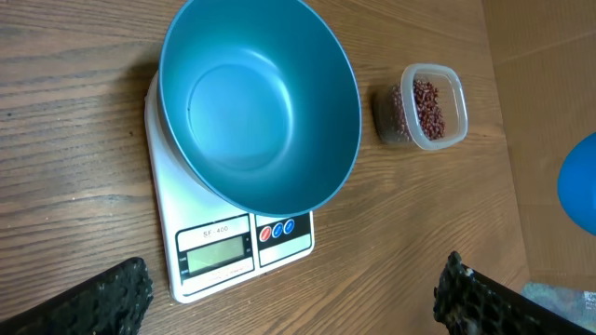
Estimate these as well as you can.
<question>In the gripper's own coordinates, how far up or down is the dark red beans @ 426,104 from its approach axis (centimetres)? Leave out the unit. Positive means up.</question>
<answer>-4.2</answer>
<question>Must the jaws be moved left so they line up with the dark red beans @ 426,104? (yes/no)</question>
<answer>no</answer>
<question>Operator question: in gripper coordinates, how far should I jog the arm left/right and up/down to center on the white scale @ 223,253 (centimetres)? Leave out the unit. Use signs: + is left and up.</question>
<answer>6.5, -11.1</answer>
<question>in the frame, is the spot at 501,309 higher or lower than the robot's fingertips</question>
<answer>lower</answer>
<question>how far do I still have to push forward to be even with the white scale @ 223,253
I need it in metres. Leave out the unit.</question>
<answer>0.133</answer>
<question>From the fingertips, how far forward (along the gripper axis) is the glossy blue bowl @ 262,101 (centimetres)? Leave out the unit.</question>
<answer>20.4</answer>
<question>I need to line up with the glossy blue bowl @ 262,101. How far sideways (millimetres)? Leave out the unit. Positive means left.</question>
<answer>34</answer>
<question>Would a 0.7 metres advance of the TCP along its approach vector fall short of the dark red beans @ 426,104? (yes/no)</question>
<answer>no</answer>
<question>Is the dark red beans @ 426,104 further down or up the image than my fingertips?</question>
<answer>up</answer>
